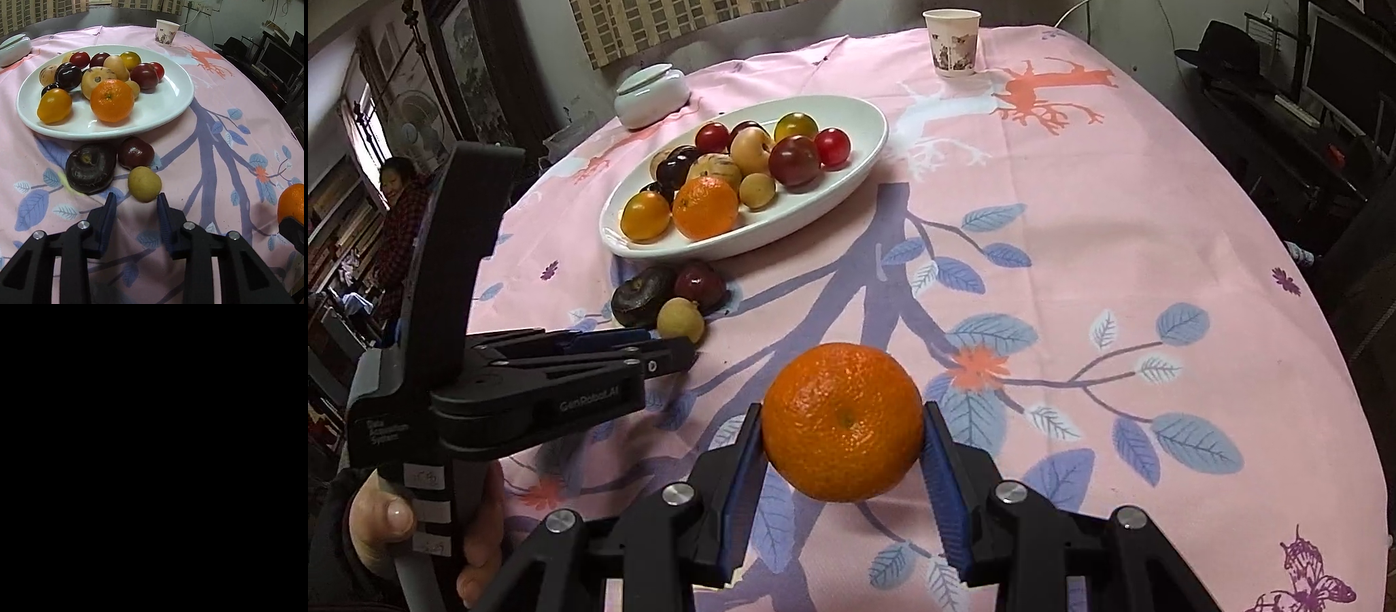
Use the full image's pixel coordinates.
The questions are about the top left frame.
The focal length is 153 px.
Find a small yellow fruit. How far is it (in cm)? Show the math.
Pixel: (145, 184)
Opposite edges: (133, 196), (154, 172)
Size in the image = sqrt((154 - 133)^2 + (196 - 172)^2) = 32 px
Physical size ≈ 2.6 cm
Depth = focal length * physical size / size in the image = 153 * 2.6 / 32 = 12.4 cm
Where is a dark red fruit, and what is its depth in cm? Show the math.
Pixel: (136, 153)
Opposite edges: (117, 155), (153, 148)
Size in the image = sqrt((153 - 117)^2 + (155 - 148)^2) = 37 px
Physical size ≈ 3.3 cm
Depth = focal length * physical size / size in the image = 153 * 3.3 / 37 = 13.6 cm
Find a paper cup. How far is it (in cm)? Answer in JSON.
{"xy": [165, 33], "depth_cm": 32.9}
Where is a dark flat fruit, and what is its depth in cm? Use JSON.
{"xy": [91, 169], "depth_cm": 11.9}
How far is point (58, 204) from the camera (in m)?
0.118
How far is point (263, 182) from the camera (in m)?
0.146
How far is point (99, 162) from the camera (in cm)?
12.3
